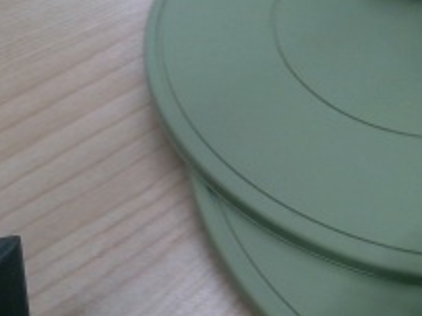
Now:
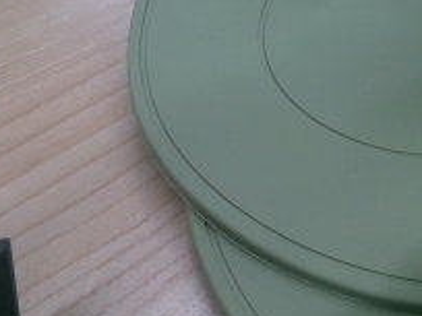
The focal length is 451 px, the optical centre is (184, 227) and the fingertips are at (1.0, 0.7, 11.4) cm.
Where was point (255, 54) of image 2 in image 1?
[267, 39]
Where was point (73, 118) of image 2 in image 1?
[78, 93]
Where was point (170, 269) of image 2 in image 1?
[174, 231]
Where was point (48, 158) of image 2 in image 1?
[55, 129]
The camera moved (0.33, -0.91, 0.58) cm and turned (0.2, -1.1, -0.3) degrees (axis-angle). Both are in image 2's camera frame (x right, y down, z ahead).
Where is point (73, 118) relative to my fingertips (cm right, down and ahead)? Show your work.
Match in image 1: (78, 93)
Lens distortion: small
Corrected for the turn = (78, 93) rotated by (-0.2, 1.1, 0.3) degrees = (88, 95)
Shift in y = 95 - 118 = -23 px
Pixels from centre = 95 - 227 = -132 px
Depth = (focal length * move down - pixels from centre * move ahead) / shift = (451 * (-0.91) - (-132) * 0.58) / (-23) = (-410.41 - (-76.56)) / (-23) = -333.85 / (-23) = 14.5 cm
Right of the camera = (x - centre x) * depth / focal length = (73 - 184) * 14.5 / 451 = -3.6 cm
Down from the camera = (y - centre y) * depth / focal length = (118 - 227) * 14.5 / 451 = -3.5 cm
From the fingertips = (right, down, depth) - fingertips = (-3.6, -3.5, 14.5) - (1.0, 0.7, 11.4) = (-4.6, -4.2, 3.1) cm
Is that point where the fingertips would close? no
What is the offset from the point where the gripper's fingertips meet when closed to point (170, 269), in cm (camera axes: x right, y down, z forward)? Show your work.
Match in image 1: (174, 231)
Lens distortion: small
Corrected for the turn = (174, 231) rotated by (-0.2, 1.1, 0.3) degrees = (183, 233)
Shift in y = 233 - 269 = -36 px
Pixels from centre = 233 - 227 = 6 px
Depth = (focal length * move down - pixels from centre * move ahead) / shift = (451 * (-0.91) - 6 * 0.58) / (-36) = (-410.41 - 3.48) / (-36) = -413.89 / (-36) = 11.5 cm
Right of the camera = (x - centre x) * depth / focal length = (170 - 184) * 11.5 / 451 = -0.4 cm
Down from the camera = (y - centre y) * depth / focal length = (269 - 227) * 11.5 / 451 = 1.1 cm
From the fingertips = (right, down, depth) - fingertips = (-0.4, 1.1, 11.5) - (1.0, 0.7, 11.4) = (-1.4, 0.4, 0.1) cm
Is that point where the fingertips would close? yes
